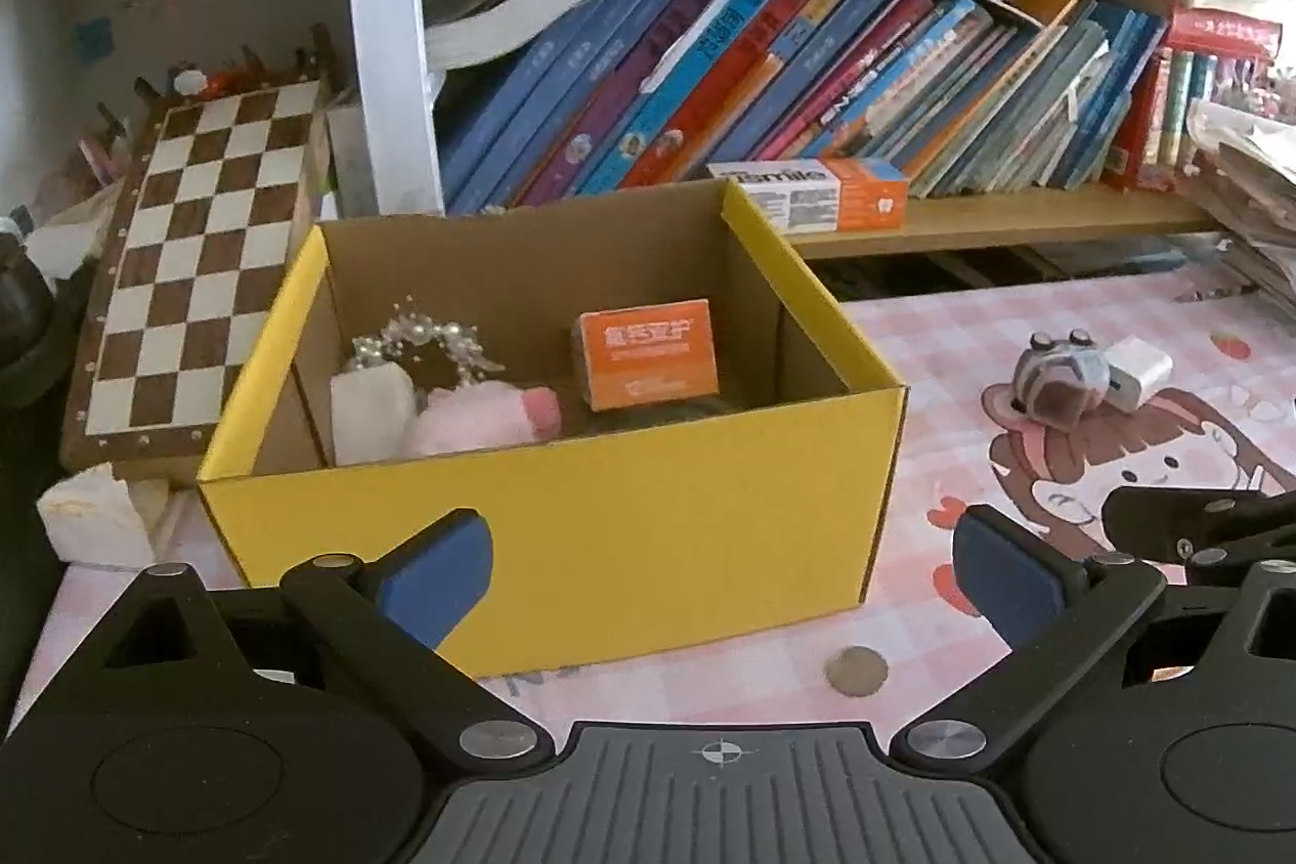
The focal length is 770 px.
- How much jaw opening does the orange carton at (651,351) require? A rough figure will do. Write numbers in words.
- Thirty-nine millimetres.
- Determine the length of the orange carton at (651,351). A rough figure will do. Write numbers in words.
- Fifty-five millimetres.
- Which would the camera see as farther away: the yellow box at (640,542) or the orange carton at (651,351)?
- The orange carton.
